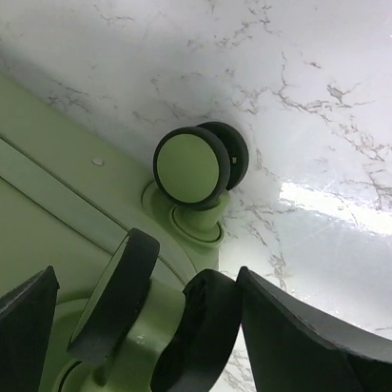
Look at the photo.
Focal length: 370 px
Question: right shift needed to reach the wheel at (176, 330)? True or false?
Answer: true

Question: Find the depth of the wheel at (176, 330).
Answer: 0.137 meters

